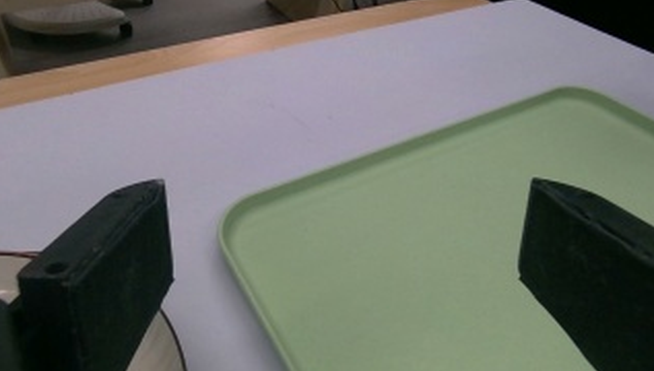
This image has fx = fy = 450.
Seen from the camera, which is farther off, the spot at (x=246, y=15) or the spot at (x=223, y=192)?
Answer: spot at (x=246, y=15)
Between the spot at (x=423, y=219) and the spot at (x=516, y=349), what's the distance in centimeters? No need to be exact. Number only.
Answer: 9
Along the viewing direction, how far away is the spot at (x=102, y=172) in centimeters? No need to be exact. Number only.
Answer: 31
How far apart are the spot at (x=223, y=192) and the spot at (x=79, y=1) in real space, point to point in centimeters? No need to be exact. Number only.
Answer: 124
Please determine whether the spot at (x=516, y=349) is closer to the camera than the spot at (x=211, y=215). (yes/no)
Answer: yes
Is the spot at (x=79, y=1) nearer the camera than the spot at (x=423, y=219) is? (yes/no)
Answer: no
